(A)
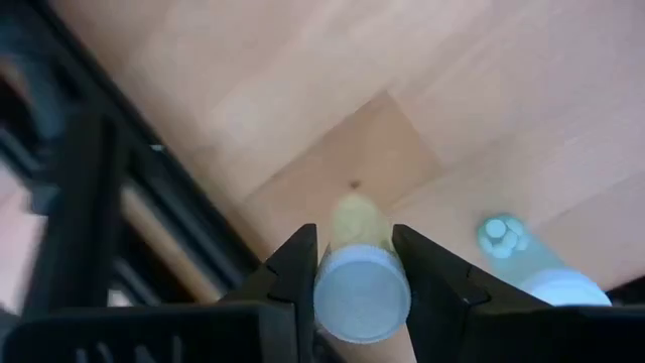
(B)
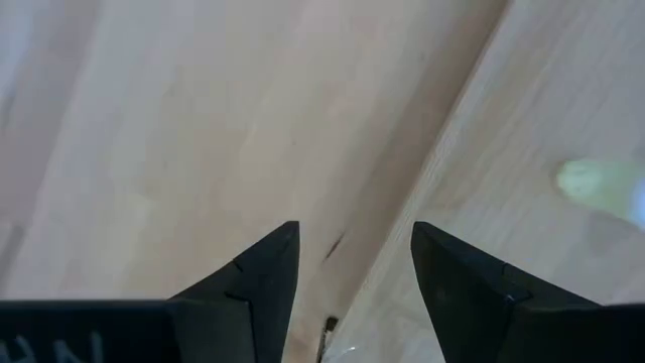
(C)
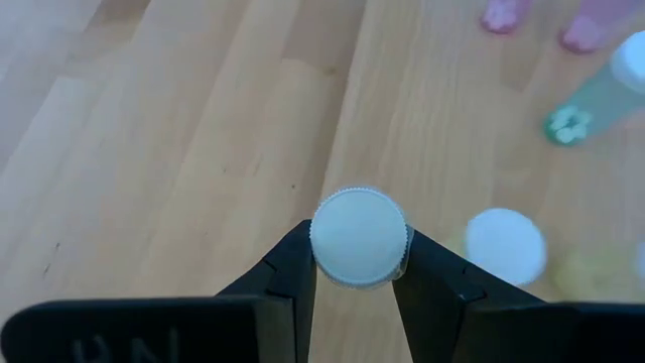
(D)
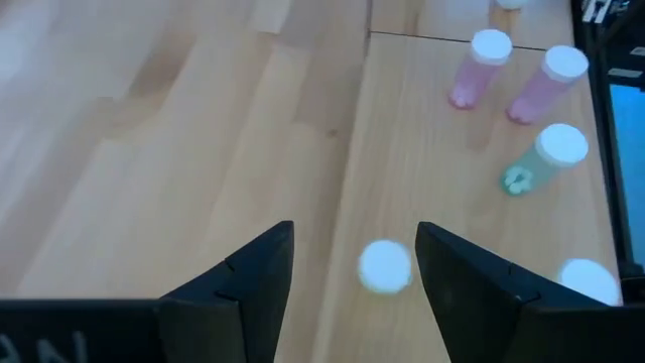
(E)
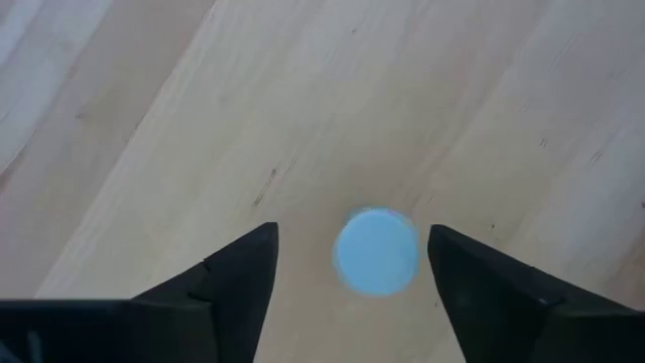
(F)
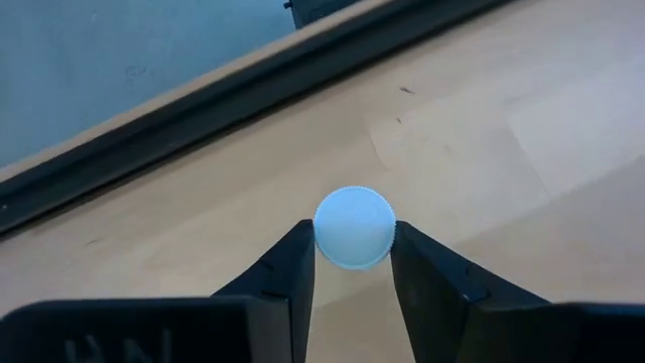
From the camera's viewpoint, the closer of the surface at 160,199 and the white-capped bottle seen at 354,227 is the white-capped bottle seen at 354,227.
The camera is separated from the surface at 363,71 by 7 inches.
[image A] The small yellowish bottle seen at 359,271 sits 3 inches from the camera.
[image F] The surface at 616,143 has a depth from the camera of 6 inches.
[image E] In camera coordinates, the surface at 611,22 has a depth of 6 inches.
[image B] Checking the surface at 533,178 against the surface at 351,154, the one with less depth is the surface at 533,178.
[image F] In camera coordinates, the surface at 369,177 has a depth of 7 inches.
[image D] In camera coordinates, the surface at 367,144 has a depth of 11 inches.
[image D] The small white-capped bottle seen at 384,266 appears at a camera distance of 7 inches.
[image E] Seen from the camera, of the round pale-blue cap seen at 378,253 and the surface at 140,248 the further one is the surface at 140,248.
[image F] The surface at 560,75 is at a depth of 7 inches.
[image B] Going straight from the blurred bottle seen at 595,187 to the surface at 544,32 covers 3 inches.
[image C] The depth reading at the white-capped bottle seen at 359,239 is 4 inches.
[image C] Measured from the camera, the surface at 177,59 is 11 inches away.
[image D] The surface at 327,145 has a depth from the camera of 13 inches.
